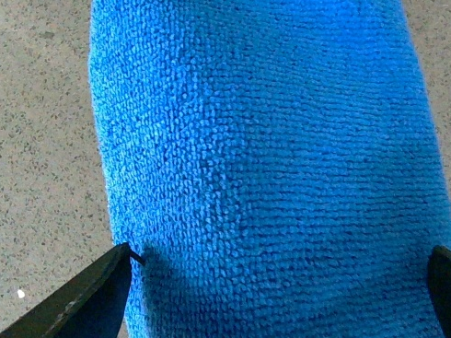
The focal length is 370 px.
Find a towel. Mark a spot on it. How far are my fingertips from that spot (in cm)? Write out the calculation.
Where the fingertips would meet: pixel (273, 260), depth ≈ 10.2 cm
Towel: pixel (270, 186), depth ≈ 9.1 cm
Ahead = object depth − fingertip depth = 9.1 − 10.2 = -1.1 cm
Right of the fingertips ≈ -0.2 cm
Down from the fingertips ≈ -2.0 cm
Distance = √(ahead² + right² + down²) = √((-1.1)² + (-0.2)² + (-2.0)²) = 2.3 cm
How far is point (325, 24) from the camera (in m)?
0.116
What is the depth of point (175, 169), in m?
0.094
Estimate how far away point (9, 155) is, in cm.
28.5
